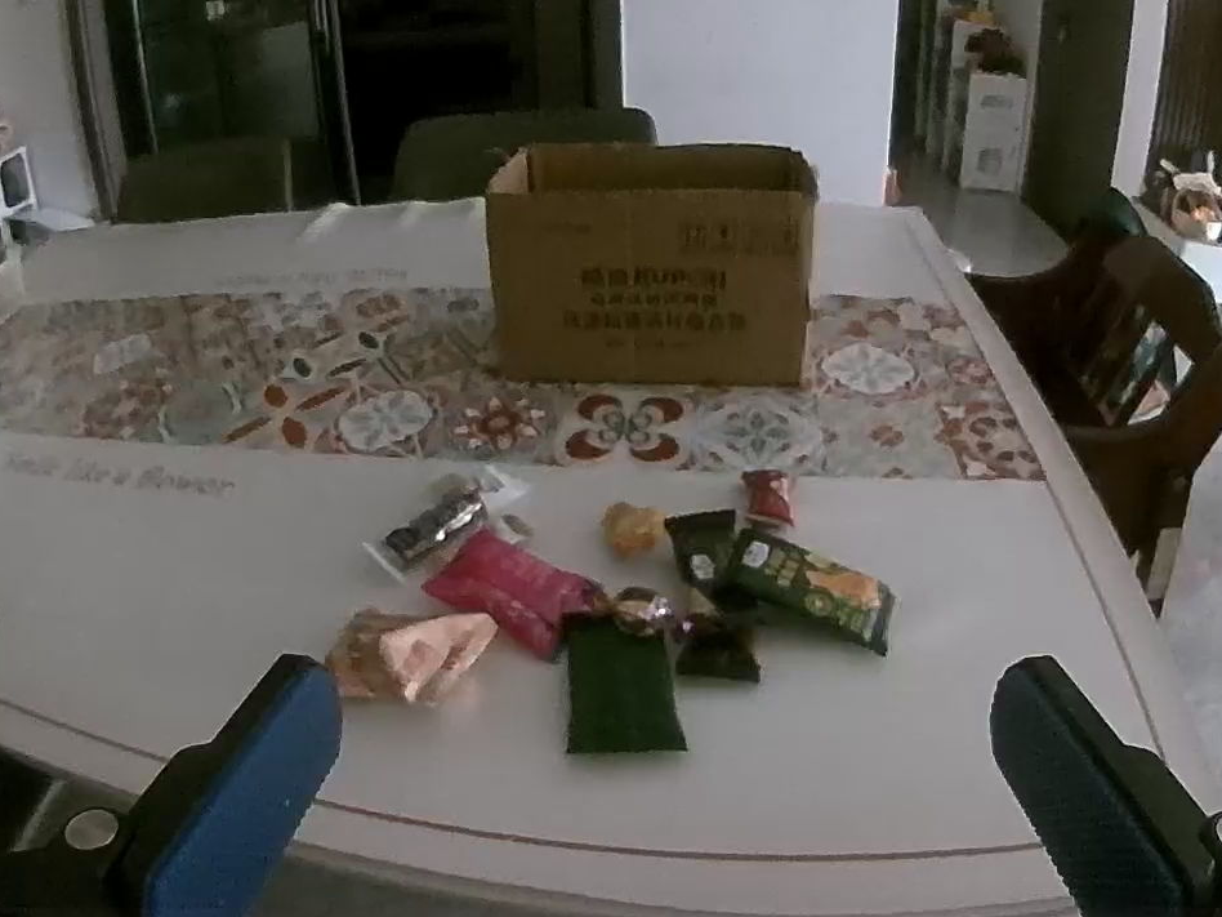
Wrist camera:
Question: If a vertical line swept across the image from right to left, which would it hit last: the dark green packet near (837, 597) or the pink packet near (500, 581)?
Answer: the pink packet

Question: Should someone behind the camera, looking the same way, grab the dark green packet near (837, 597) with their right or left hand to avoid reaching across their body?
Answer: right

